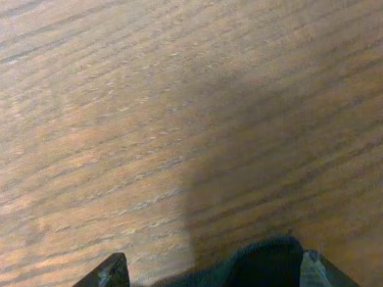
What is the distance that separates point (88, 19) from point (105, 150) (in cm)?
6.7

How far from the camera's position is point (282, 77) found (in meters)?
0.130

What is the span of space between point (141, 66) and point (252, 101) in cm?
5.3

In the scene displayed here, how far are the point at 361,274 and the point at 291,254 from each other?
2.4 cm

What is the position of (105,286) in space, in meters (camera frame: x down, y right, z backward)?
(0.034, -0.020, -0.078)

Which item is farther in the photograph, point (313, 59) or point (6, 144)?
point (6, 144)

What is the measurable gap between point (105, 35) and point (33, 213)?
88 mm

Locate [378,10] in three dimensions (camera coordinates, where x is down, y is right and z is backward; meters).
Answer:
(-0.051, 0.072, -0.124)

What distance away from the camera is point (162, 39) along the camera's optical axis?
150mm

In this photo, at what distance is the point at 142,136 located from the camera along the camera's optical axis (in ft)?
0.467

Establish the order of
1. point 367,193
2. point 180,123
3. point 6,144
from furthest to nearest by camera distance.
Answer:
point 6,144 → point 180,123 → point 367,193

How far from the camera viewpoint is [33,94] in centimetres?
16.5

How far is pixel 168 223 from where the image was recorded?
0.427ft

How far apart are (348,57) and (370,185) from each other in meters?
0.049

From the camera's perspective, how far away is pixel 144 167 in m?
0.139

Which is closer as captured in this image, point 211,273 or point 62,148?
point 211,273

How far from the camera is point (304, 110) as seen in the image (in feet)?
0.407

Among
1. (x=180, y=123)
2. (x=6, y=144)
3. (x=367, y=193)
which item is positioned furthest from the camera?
(x=6, y=144)

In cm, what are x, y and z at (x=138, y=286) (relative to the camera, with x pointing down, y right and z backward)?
(5.6, -2.1, -12.8)

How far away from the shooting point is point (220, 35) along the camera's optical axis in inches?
5.58

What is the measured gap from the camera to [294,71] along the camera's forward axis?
128 millimetres

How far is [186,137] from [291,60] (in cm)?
5.2

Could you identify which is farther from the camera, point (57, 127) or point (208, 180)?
point (57, 127)
